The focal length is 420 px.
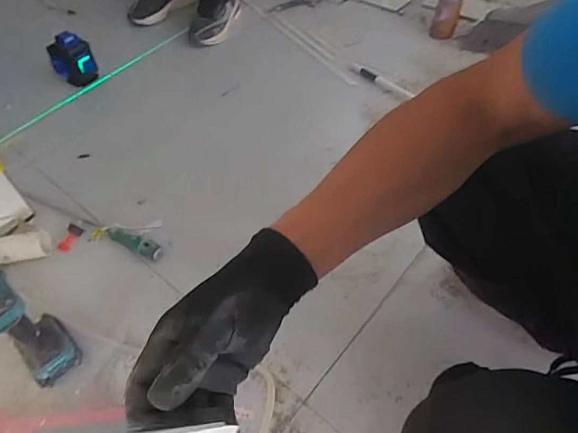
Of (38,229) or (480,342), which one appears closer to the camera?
(480,342)

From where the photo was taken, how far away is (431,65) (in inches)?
43.05

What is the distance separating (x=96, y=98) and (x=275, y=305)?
85.2 cm

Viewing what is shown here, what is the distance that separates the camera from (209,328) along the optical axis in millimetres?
271

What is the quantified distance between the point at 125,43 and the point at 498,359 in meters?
1.228

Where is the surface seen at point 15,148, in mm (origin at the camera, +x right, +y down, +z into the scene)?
(-581, -145, 848)

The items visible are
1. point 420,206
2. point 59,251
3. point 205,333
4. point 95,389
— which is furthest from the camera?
point 59,251

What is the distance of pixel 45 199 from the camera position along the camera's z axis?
0.806 m

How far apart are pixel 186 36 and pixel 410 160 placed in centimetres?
95.2

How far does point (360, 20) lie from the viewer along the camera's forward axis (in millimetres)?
1163

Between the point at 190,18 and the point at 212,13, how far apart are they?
6.0cm

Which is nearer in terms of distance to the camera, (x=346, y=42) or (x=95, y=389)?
(x=95, y=389)

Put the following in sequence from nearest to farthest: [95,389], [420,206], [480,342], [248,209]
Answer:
[420,206] < [95,389] < [480,342] < [248,209]

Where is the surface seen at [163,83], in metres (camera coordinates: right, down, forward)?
(-0.306, -0.321, 0.997)

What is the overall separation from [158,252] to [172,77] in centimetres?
48.8

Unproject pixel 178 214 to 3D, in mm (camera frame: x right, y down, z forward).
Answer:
(-223, -5, 829)

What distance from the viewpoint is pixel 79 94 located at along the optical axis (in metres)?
0.950

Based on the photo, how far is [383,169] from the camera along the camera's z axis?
1.077ft

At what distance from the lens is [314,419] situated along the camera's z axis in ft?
1.984

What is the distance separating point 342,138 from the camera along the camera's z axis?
984 mm

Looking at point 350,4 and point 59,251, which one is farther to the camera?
point 350,4

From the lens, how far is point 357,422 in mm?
608

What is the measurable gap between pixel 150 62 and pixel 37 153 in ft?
1.129
